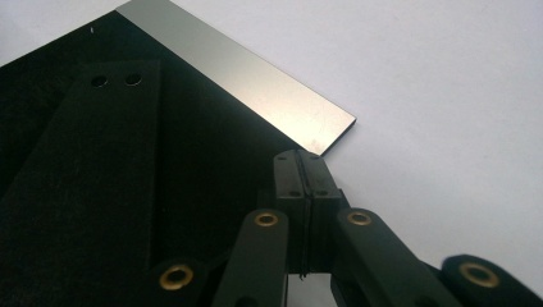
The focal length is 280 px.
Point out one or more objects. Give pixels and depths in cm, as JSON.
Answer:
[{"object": "plate", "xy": [256, 90], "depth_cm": 13.1}]

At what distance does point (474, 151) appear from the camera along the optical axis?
12.4cm

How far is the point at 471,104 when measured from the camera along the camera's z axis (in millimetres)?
137

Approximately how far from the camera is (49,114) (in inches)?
4.58

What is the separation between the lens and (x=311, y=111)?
0.437 feet

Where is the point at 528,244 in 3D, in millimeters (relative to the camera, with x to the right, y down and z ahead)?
(96, 34, 104)

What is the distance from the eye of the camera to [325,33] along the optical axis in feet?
0.540

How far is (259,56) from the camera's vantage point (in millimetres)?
155

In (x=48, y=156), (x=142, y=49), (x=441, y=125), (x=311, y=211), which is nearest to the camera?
(x=311, y=211)

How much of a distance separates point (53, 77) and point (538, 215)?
22.2 cm

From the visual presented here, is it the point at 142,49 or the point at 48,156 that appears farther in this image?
the point at 142,49

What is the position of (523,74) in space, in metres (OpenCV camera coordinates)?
(0.134, -0.042, 0.148)

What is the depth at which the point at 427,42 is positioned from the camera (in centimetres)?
16.0

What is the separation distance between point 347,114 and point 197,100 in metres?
0.070

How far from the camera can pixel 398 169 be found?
0.119 metres

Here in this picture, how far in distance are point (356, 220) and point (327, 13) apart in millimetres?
150

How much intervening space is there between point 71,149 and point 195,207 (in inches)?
2.07

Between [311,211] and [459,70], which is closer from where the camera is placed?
[311,211]
